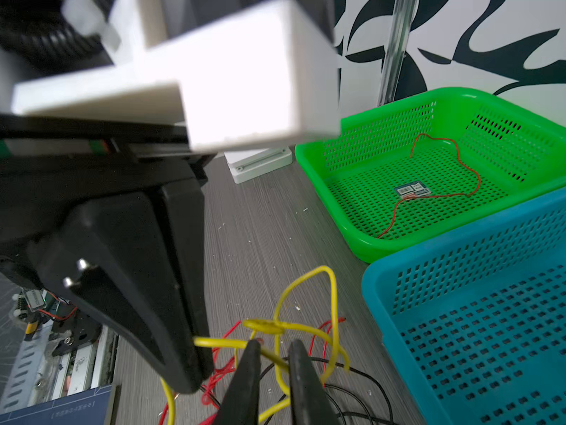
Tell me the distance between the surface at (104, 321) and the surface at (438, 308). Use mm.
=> 350 millimeters
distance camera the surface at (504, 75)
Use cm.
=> 43.0 centimeters
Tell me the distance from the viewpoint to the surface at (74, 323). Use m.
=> 0.343 meters
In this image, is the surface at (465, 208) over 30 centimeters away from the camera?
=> yep
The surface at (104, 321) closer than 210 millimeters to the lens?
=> yep
